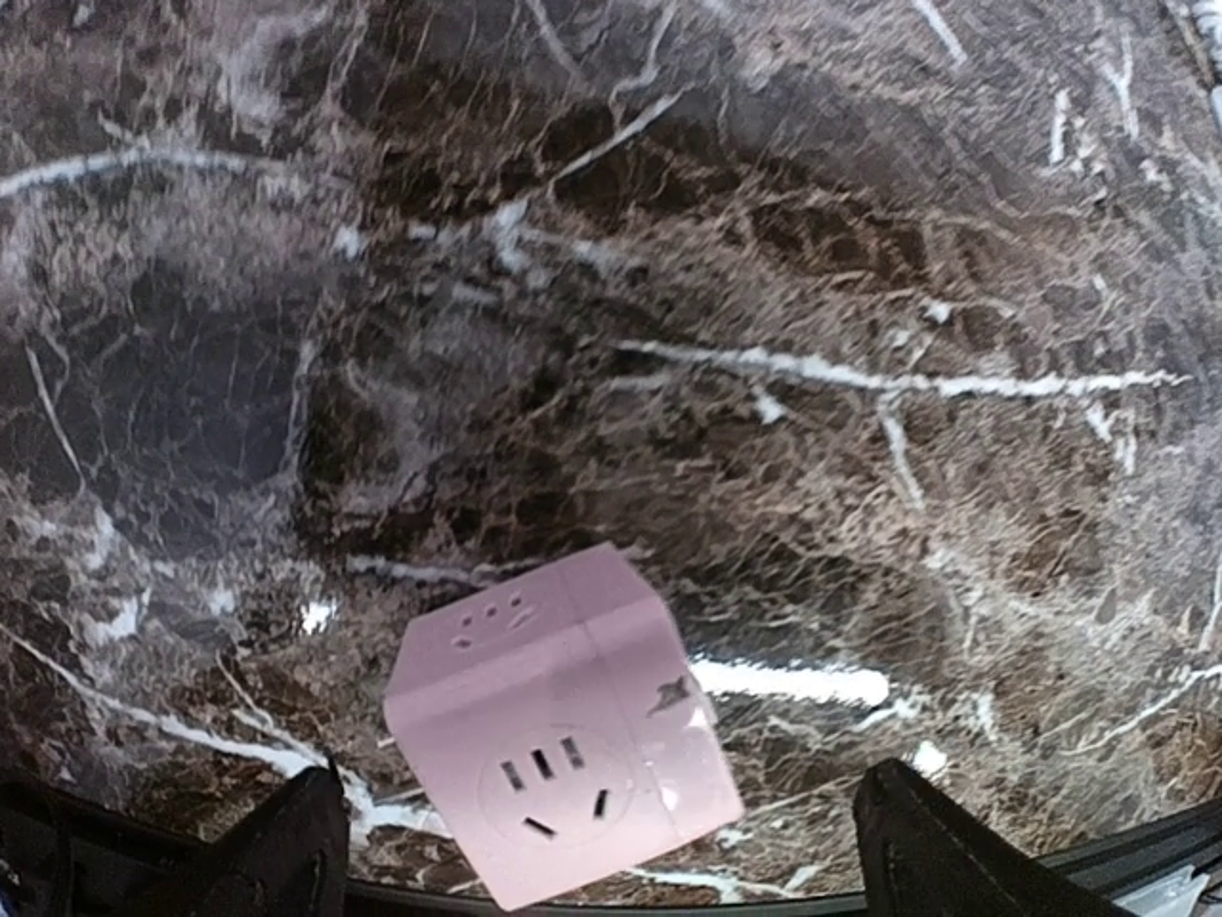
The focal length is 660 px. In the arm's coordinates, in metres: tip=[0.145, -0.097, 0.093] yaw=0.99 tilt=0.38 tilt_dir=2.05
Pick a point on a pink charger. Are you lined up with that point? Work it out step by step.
Pink charger: at (548, 715)
Going straight down, the gripper lands at: (582, 731)
Gap right in the picture: about -0.006 m
Gap up in the picture: about 0.004 m
Picture right, in the arm's axes = (cos(yaw), sin(yaw)) = (cos(0.99), sin(0.99)) = (0.549, 0.836)
Picture up, in the arm's axes = (-sin(yaw), cos(yaw)) = (-0.836, 0.549)
Move = gap right * picture right + gap up * picture up = -0.006 * (0.549, 0.836) + 0.004 * (-0.836, 0.549) = (-0.007, -0.003) m
New position = tip + move = (0.145, -0.097) + (-0.007, -0.003) = (0.138, -0.100) m
Length of the move = sqrt((-0.007)^2 + (-0.003)^2) = 0.008 m
Lined up (within 0.02 m)? 0.008 < 0.02, so yes
